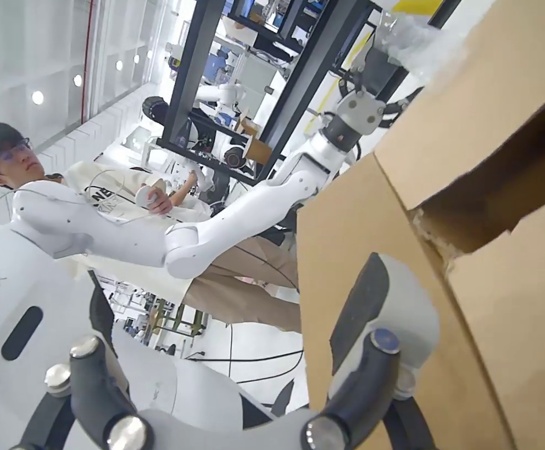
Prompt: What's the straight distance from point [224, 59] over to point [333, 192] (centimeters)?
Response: Approximately 401.9 cm.

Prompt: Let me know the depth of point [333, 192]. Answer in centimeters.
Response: It's about 35.4 cm away.

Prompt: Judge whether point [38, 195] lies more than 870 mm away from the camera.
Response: no

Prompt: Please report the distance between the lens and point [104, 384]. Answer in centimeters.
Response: The depth is 6.1 cm.

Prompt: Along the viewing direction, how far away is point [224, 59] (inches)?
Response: The depth is 144.1 in.

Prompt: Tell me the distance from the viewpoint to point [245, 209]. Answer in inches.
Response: Approximately 20.9 in.

